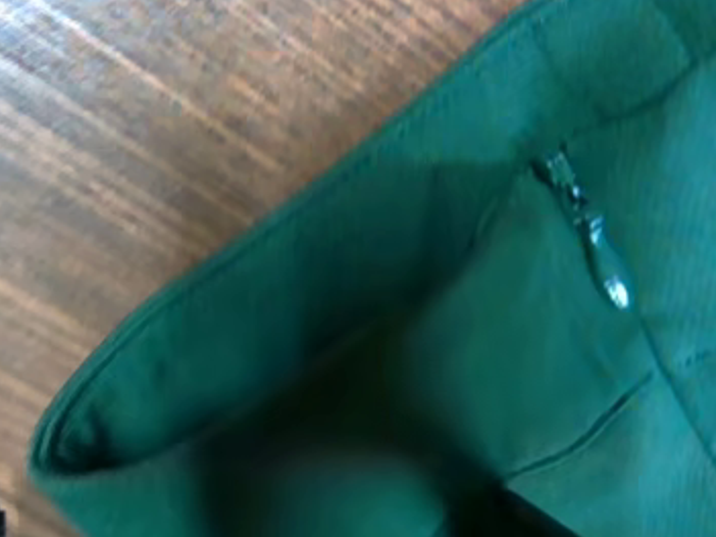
### How far is the point at x=527, y=372 from where the picture was taken? Give it in cm. Round it. Answer in a sentence.
In camera coordinates, the point at x=527, y=372 has a depth of 10 centimetres.

### From where this photo was taken, how far away is the point at x=688, y=407? Give it in cm. Round it. Answer in a sentence.
The range from the camera to the point at x=688, y=407 is 11 centimetres.

### What is the depth value of the point at x=260, y=468? Give it in cm. Round it. Answer in a sentence.
The point at x=260, y=468 lies at roughly 10 centimetres from the camera.

### How far off is the point at x=170, y=344 from whoever took this picture? Give it in cm. Round it. Answer in a sentence.
The depth of the point at x=170, y=344 is 9 centimetres.

### camera to the point at x=298, y=119 distance pls
Give it in cm. Round it. Answer in a sentence.
The point at x=298, y=119 has a depth from the camera of 9 centimetres.

### How far from the camera would you say the point at x=286, y=17 is? Give it in cm. Round it. Answer in a sentence.
The range from the camera to the point at x=286, y=17 is 9 centimetres.

### Tell me the distance from the viewpoint to the point at x=129, y=19. Give it in cm. Round it. Answer in a sentence.
The point at x=129, y=19 appears at a camera distance of 8 centimetres.

